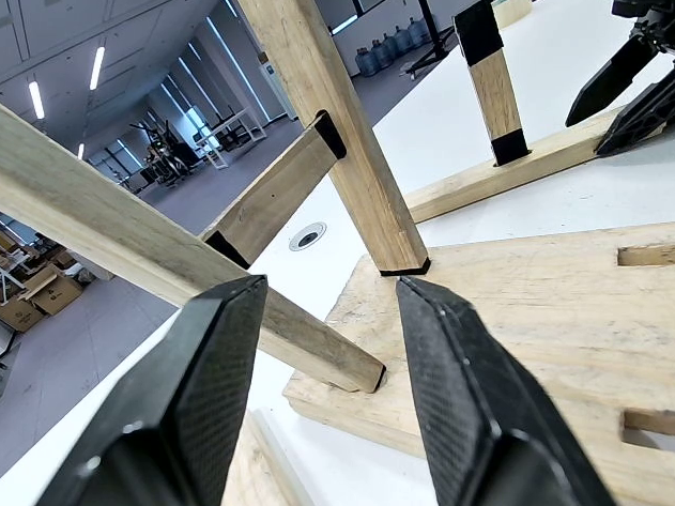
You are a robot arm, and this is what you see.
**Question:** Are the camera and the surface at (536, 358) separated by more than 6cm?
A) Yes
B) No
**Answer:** A) Yes

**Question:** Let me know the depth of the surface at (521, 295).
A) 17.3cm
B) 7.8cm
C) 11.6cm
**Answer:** A) 17.3cm

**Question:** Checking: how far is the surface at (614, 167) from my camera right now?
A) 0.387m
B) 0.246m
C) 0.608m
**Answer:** B) 0.246m

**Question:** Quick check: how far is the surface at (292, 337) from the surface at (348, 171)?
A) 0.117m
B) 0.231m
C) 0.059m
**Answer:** A) 0.117m

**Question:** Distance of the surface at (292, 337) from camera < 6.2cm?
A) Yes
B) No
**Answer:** B) No

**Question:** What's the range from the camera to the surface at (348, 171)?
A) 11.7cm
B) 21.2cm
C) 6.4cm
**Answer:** B) 21.2cm

